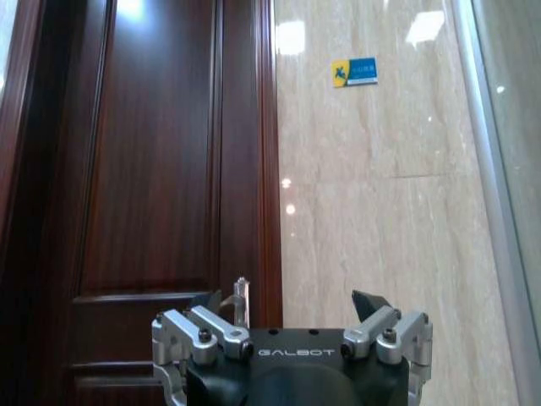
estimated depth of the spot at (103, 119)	94 cm
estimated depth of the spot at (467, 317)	65 cm
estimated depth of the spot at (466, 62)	75 cm
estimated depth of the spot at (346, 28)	82 cm
